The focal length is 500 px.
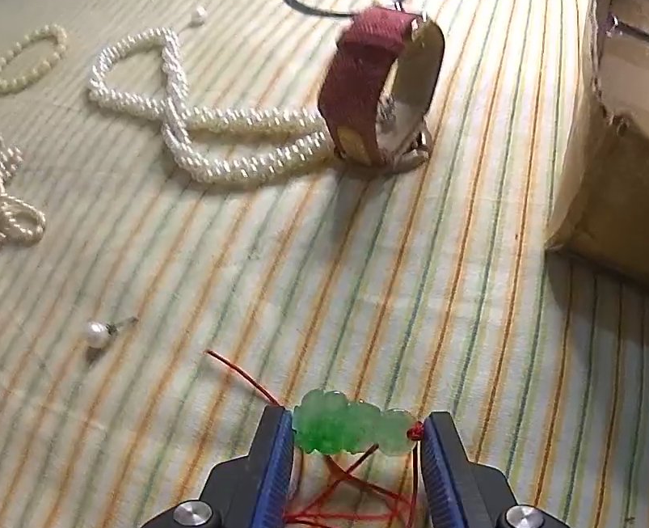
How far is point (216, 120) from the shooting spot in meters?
0.192

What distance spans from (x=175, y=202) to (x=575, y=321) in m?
0.144

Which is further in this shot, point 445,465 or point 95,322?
point 95,322

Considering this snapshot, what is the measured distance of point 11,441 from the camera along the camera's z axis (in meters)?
0.136

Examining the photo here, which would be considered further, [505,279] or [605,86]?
[605,86]

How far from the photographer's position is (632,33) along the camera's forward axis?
21.1cm

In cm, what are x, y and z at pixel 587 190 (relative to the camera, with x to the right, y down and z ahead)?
(6.9, -2.0, 11.8)

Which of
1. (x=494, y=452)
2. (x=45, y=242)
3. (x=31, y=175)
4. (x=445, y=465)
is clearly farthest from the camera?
(x=31, y=175)

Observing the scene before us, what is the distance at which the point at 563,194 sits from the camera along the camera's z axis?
0.140 m

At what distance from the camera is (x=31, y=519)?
12.2 cm

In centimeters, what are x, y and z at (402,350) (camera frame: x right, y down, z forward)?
(2.3, 2.5, 14.2)

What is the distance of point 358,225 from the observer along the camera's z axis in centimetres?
16.5

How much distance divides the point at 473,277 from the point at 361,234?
0.039 m

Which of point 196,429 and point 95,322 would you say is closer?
point 196,429

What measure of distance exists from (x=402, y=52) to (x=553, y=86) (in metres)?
0.098

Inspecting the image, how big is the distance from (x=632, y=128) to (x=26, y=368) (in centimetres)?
19.5

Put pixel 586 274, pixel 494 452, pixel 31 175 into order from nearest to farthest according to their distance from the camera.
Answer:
pixel 494 452 → pixel 586 274 → pixel 31 175

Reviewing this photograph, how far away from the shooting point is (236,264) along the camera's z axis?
0.532 feet

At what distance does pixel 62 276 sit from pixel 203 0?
0.189 metres

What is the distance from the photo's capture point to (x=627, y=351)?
0.436 ft

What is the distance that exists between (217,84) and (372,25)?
94 mm

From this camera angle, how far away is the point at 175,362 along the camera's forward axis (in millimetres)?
146

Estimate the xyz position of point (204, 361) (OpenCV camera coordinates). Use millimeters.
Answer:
(-37, 29, 146)
